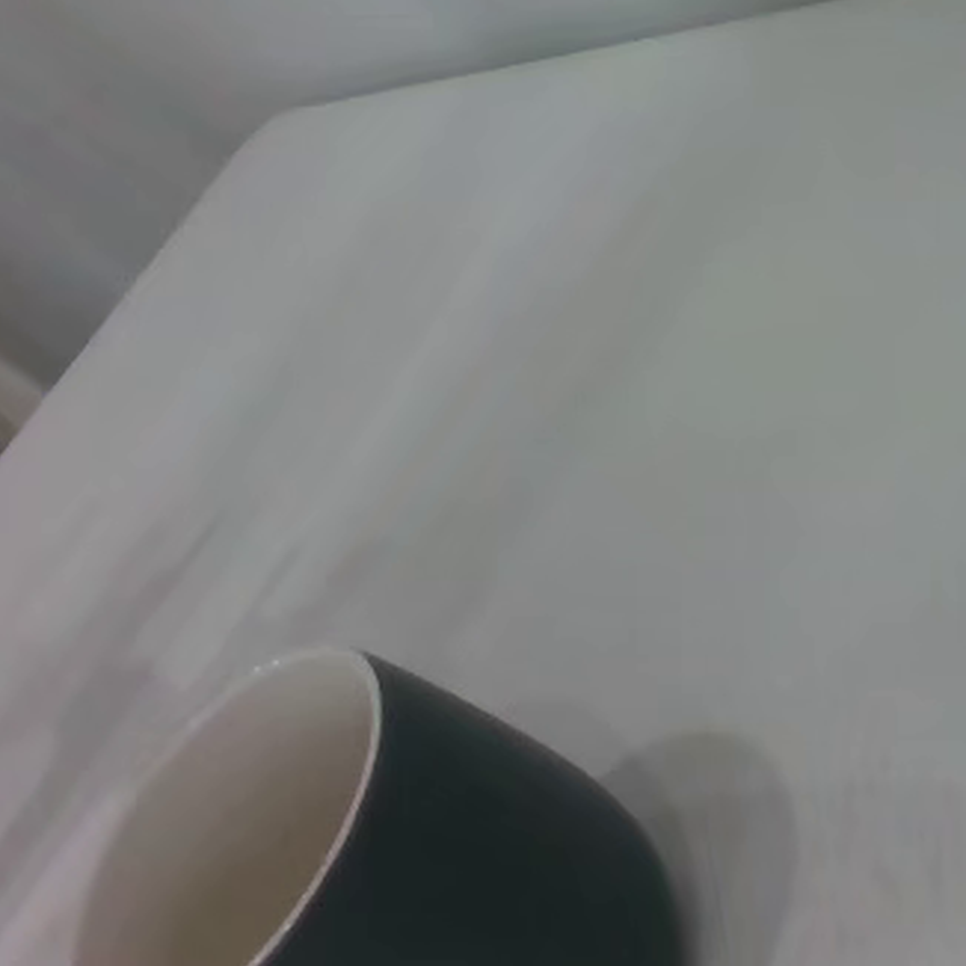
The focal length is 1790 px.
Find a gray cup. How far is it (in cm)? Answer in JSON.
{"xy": [365, 893], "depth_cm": 28.4}
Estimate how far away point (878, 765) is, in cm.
35.4
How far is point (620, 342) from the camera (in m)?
0.521
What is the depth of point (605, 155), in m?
0.607
